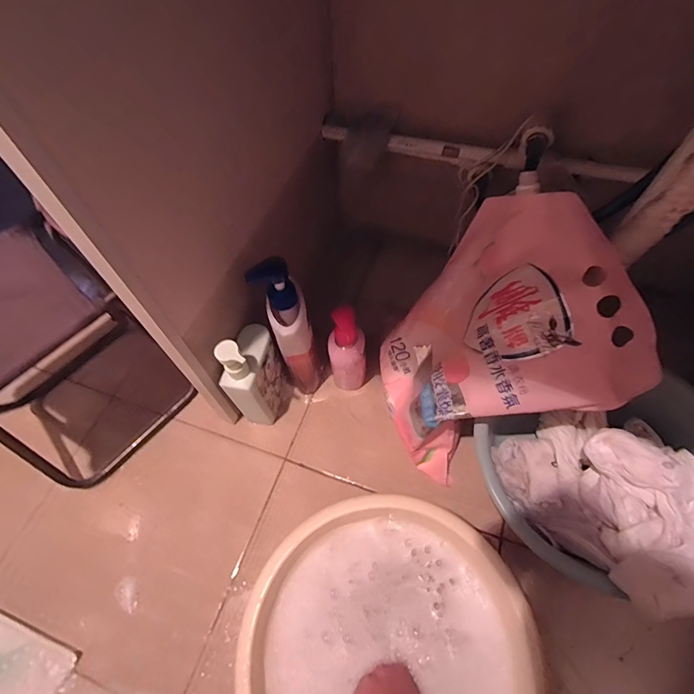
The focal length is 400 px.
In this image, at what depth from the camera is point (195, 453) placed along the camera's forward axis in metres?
0.621

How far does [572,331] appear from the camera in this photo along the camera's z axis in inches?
16.74

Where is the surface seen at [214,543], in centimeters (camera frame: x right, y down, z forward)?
(-19.1, 28.4, 57.0)

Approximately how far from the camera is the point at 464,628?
43.7 centimetres

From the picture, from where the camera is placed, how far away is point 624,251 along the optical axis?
404 millimetres

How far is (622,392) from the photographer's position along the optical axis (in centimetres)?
43.6

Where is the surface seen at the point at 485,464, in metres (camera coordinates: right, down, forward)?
(0.170, 0.144, 0.488)

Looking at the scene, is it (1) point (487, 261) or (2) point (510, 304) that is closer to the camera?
(2) point (510, 304)

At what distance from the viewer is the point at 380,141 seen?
62.3 cm

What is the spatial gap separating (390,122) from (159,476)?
0.646 meters

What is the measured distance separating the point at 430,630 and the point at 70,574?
0.473 m

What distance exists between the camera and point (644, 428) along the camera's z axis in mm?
533

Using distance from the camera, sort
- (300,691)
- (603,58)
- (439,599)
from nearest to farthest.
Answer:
1. (300,691)
2. (439,599)
3. (603,58)

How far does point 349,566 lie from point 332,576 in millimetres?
22

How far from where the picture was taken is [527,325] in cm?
44.8

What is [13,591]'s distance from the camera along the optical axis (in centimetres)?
52.6

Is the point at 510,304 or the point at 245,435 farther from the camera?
the point at 245,435

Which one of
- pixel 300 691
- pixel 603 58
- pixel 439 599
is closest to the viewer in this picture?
pixel 300 691

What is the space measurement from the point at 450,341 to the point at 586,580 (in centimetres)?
30.7

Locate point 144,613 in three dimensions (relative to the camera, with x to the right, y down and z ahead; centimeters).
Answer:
(-26.1, 34.4, 51.1)

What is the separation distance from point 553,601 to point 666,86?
2.133 ft

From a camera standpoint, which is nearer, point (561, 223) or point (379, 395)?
point (561, 223)

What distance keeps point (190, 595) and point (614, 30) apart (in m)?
0.894
